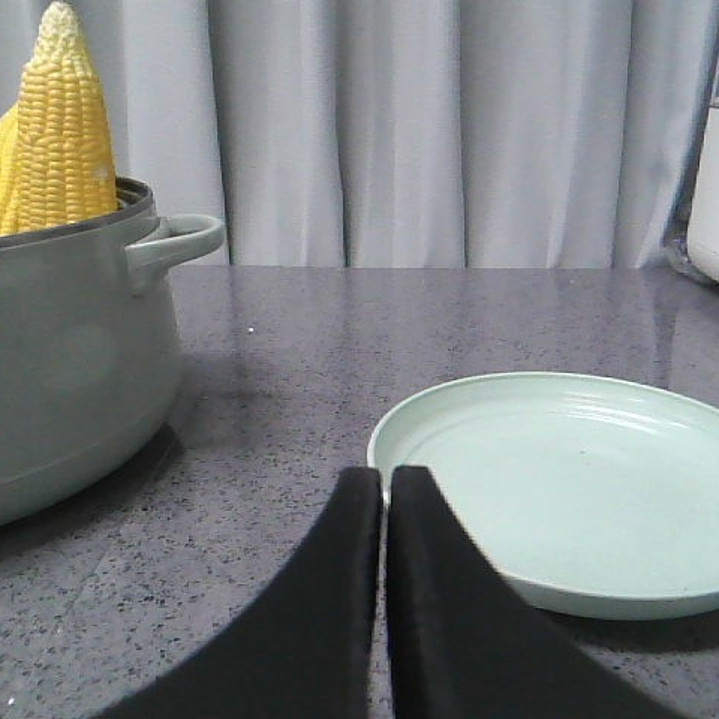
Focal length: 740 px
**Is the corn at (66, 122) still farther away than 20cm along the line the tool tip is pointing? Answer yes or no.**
yes

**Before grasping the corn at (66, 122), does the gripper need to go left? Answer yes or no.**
yes

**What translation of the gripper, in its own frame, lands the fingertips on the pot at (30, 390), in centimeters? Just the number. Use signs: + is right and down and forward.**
-14.4, 5.9, 17.8

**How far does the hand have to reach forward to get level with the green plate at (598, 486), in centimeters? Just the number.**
21.2

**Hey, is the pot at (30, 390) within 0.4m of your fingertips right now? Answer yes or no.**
yes

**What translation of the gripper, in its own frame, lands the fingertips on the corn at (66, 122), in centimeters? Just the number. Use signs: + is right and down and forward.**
-15.5, -3.8, 28.2

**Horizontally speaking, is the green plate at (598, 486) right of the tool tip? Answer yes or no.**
yes

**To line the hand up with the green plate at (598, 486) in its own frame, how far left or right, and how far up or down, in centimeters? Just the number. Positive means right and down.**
10.4, 12.8

